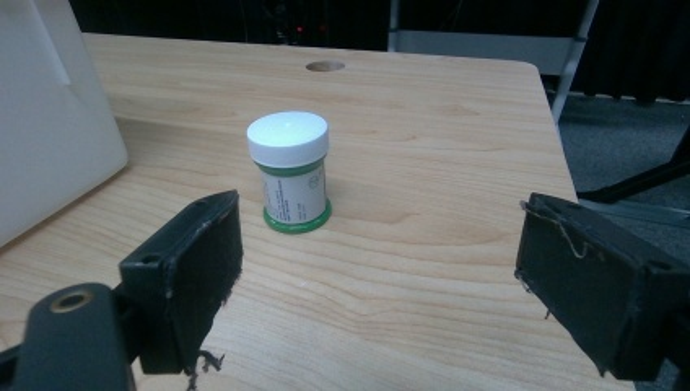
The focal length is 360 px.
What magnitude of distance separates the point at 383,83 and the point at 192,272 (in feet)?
1.152

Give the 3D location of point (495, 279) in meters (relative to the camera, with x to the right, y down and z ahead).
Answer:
(0.070, 0.039, 0.163)

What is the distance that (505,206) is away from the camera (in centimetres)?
20.8

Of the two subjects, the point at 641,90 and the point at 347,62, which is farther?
the point at 641,90

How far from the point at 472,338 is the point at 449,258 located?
4.4cm

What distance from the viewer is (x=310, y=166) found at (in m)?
0.173

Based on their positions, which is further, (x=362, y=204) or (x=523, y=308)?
(x=362, y=204)

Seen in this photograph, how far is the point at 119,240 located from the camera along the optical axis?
19.1 cm

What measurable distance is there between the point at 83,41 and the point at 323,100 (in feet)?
0.642

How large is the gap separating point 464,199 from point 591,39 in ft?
5.820

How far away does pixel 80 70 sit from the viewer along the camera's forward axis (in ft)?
0.665

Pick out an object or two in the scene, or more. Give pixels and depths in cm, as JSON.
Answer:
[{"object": "small jar", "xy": [288, 171], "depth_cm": 17.0}]

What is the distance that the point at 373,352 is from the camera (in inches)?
5.34

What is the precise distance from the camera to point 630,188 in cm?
102.4

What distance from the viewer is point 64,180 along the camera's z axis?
0.205 m

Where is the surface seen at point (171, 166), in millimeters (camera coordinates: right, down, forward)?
(-123, -20, 252)

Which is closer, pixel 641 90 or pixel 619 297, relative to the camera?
pixel 619 297

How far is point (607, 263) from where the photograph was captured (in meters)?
0.068
